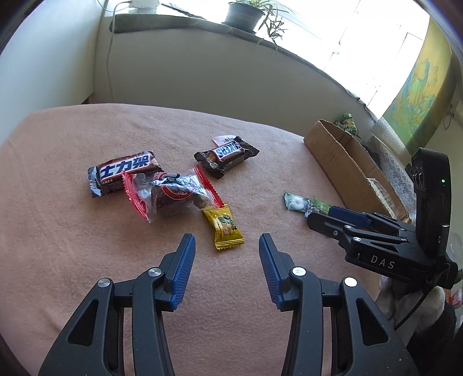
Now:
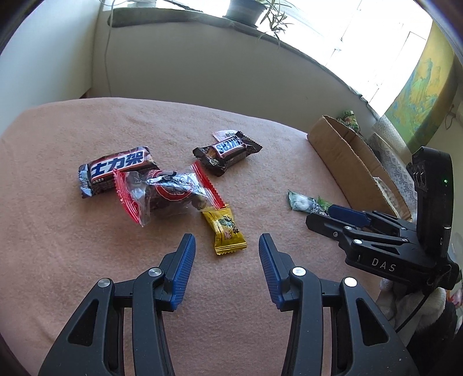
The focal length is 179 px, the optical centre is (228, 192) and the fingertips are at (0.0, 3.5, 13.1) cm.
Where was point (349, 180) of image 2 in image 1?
[345, 181]
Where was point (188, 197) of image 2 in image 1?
[190, 197]
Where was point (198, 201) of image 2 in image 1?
[199, 200]
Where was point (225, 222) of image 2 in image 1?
[224, 220]
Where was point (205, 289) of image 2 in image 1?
[206, 280]
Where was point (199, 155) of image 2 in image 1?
[200, 159]
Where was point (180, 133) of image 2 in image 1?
[182, 138]
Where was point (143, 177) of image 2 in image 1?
[150, 178]
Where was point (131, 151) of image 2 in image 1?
[138, 155]
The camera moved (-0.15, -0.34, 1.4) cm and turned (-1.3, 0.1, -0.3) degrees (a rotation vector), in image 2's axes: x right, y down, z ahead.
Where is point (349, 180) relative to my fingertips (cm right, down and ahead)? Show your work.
Same point in image 1: (345, 181)
Lens distortion: too large to triangulate
Estimated depth ≈ 23.7 cm
Right of the camera ≈ 19.5 cm
Down from the camera ≈ -1.9 cm
Offset = (right, down, depth) - fingertips = (19.5, -1.9, 23.7) - (0.0, 3.5, 13.1) = (19.5, -5.4, 10.6) cm
Between the fingers? no
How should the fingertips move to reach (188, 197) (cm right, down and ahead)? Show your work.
Same point in image 1: (190, 197)
Lens distortion: small
With the camera's turn undone = (190, 197) rotated by (1.3, -0.1, 0.3) degrees = (190, 193)
Shift in y = 193 - 197 = -4 px, too small to triangulate
Estimated depth ≈ 13.0 cm
Right of the camera = (x - centre x) * depth / focal length = (188 - 228) * 13.0 / 179 = -2.9 cm
Down from the camera = (y - centre y) * depth / focal length = (197 - 192) * 13.0 / 179 = 0.4 cm
Offset = (right, down, depth) - fingertips = (-2.9, 0.4, 13.0) - (0.0, 3.5, 13.1) = (-2.9, -3.1, -0.1) cm
Between the fingers? no
